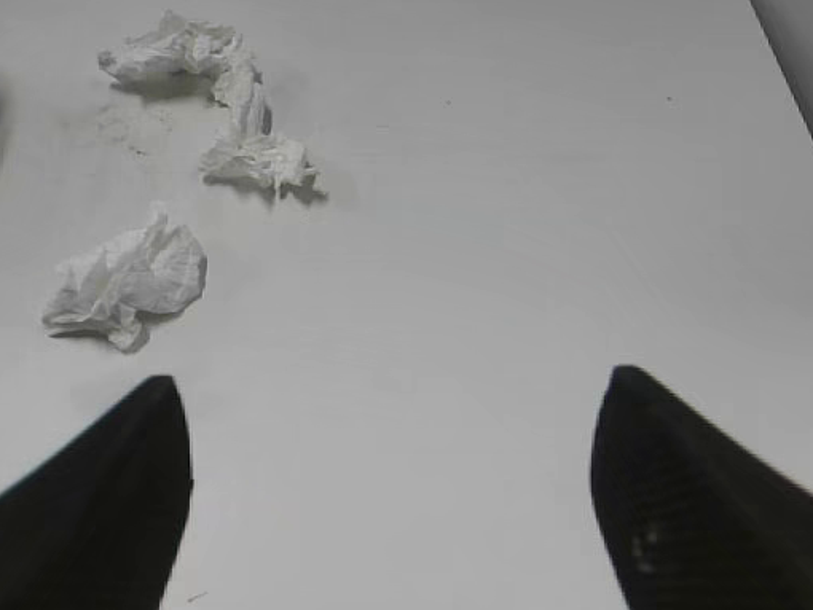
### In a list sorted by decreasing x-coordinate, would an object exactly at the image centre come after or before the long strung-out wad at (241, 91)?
Before

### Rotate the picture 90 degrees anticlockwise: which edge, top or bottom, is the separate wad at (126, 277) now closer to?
Bottom

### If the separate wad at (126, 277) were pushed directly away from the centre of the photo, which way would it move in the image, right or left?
Left

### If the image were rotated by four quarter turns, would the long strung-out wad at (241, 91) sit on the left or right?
Left

